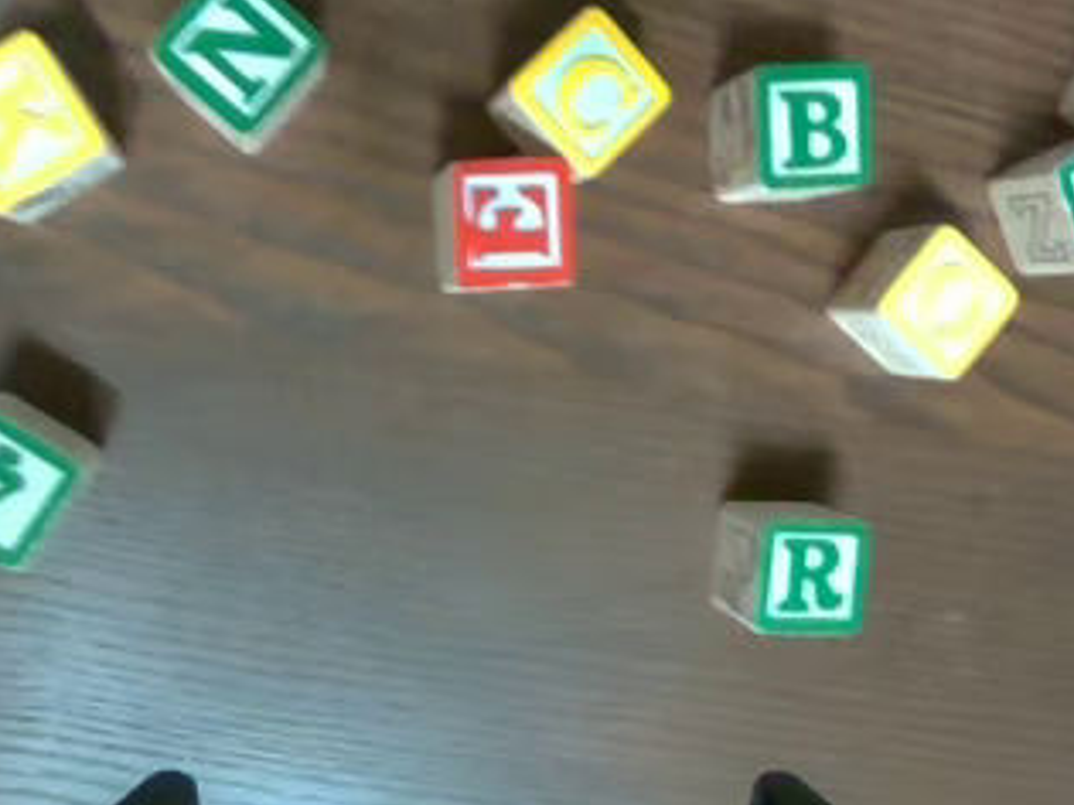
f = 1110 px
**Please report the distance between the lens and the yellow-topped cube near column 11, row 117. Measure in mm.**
243 mm or so.

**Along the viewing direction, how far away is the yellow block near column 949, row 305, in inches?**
The depth is 11 in.

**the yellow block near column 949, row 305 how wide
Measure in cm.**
roughly 3 cm

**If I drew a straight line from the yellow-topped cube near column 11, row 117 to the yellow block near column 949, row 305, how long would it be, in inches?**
Close to 9 in.

